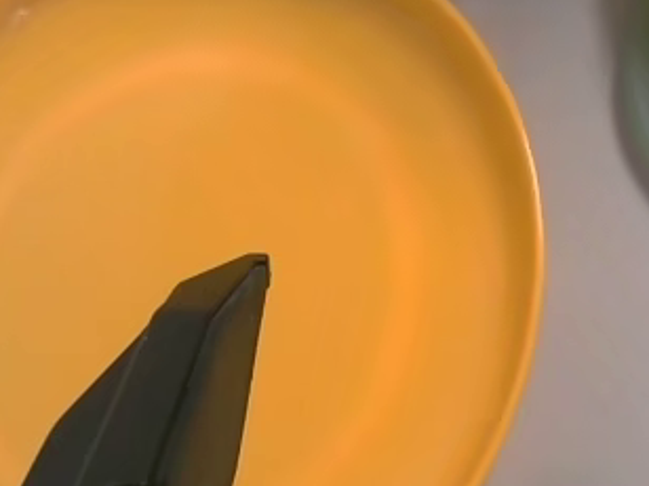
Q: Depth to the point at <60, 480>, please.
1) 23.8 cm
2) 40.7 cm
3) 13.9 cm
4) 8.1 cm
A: 4) 8.1 cm
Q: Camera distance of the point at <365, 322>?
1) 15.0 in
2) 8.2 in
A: 2) 8.2 in
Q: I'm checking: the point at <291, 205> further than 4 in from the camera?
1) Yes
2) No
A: 1) Yes
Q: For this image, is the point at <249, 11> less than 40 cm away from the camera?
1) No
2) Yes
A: 2) Yes
